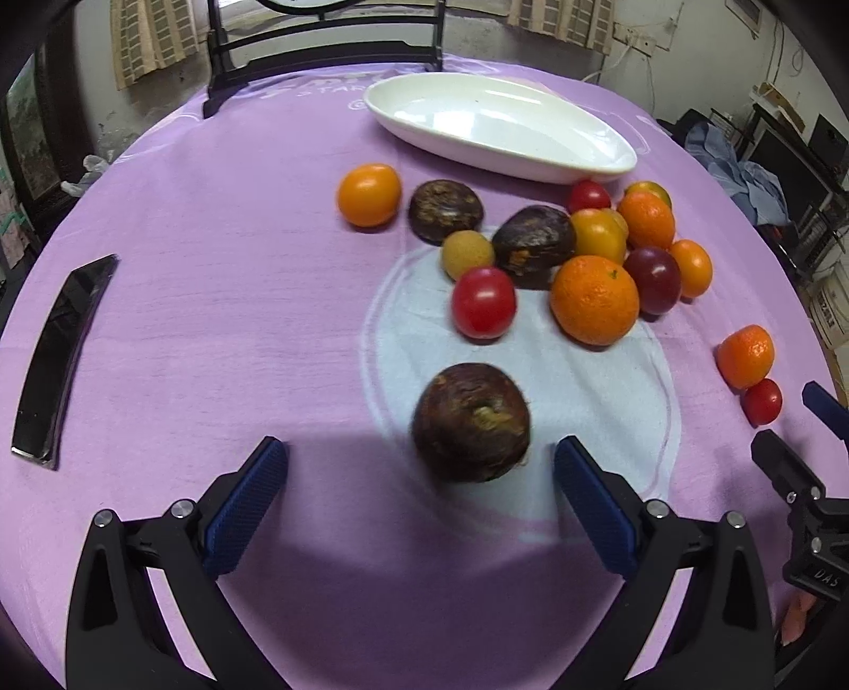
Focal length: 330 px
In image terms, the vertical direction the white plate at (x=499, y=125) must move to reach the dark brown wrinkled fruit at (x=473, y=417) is down.
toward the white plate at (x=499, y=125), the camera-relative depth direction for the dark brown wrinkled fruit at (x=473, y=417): farther
